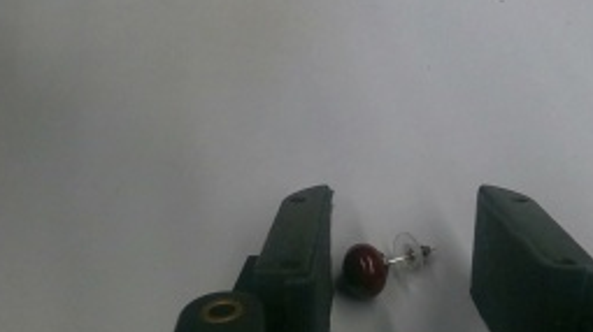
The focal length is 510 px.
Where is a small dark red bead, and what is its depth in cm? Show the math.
Location: (363, 263)
Edges: (365, 244), (365, 296)
Span in pixels = 296 − 244 = 52 px
True span ≈ 1.1 cm
Depth = focal length × true span / span in pixels = 510 × 1.1 / 52 = 10.8 cm
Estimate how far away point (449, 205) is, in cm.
12.3
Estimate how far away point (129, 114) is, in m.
0.140
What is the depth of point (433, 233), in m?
0.119
